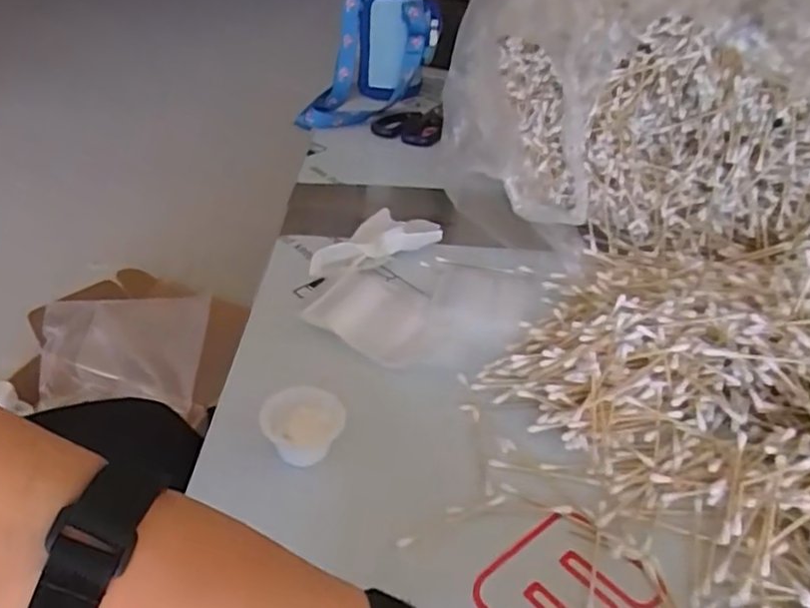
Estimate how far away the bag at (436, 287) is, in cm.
59.3
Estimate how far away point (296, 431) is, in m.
0.442
